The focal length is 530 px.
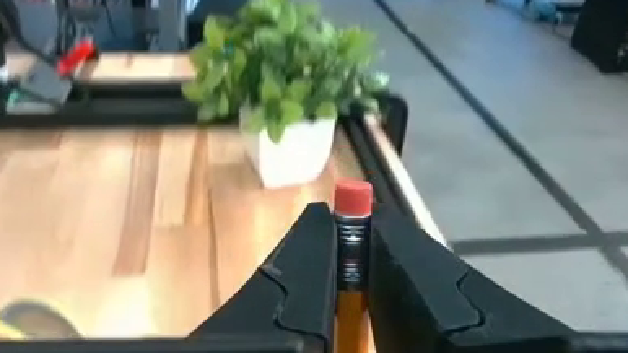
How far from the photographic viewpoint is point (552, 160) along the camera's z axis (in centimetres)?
216.5

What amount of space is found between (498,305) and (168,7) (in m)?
1.558

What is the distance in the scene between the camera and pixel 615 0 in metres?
2.880

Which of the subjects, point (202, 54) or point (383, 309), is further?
point (202, 54)

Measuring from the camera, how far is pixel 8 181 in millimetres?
440

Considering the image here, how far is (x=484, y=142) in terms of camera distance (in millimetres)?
2231

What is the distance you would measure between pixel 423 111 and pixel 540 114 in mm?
573

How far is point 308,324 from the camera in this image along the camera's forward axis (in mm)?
62

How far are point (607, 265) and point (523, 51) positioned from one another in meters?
1.868

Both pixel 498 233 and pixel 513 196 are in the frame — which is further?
pixel 513 196

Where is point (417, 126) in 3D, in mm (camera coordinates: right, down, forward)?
(448, -222, 2304)

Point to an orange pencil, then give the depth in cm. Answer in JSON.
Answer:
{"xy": [348, 291], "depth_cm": 10.0}

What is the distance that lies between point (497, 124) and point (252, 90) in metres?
2.180

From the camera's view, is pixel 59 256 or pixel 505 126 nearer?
pixel 59 256

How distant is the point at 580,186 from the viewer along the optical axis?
2024 millimetres

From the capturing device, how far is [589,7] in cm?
309.0

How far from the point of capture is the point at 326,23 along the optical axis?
38.2 centimetres

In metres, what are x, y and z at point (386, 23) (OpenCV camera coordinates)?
(0.466, -0.988, 3.366)
